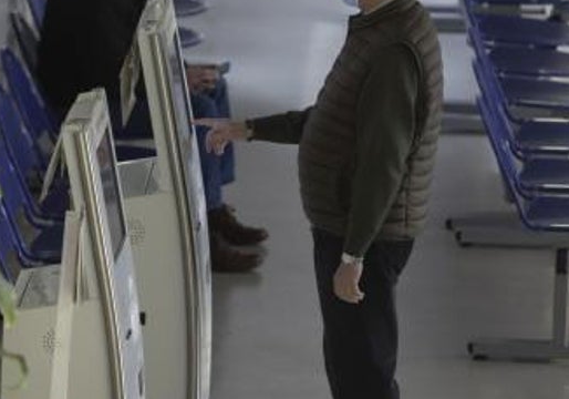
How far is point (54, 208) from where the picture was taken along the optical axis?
56.6 feet

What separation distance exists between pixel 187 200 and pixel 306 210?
1.21ft

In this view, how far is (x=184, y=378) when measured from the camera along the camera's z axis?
564 inches

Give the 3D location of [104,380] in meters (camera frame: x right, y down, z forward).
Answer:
(-0.40, 0.41, 12.32)

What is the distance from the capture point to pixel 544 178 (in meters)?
17.7

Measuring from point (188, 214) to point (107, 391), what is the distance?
182 cm

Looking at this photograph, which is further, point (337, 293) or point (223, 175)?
point (223, 175)

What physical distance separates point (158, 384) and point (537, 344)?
327cm

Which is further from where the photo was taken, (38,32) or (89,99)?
(38,32)

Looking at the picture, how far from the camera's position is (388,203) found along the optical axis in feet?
44.1

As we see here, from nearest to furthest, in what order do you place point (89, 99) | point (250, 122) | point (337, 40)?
point (89, 99), point (250, 122), point (337, 40)

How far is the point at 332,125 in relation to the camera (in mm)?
13695

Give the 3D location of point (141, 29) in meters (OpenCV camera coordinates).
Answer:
(-0.35, -0.42, 13.60)

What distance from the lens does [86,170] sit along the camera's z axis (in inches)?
458

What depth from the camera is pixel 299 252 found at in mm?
19440

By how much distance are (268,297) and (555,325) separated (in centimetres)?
154

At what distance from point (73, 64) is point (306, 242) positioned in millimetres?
2073

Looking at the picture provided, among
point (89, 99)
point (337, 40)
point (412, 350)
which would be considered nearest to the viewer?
point (89, 99)

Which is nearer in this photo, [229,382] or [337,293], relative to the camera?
[337,293]

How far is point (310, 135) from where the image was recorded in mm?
13789

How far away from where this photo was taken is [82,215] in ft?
38.2

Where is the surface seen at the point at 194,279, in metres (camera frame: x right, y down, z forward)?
(-0.23, 0.21, 14.24)

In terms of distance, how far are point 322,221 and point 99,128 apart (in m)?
1.89
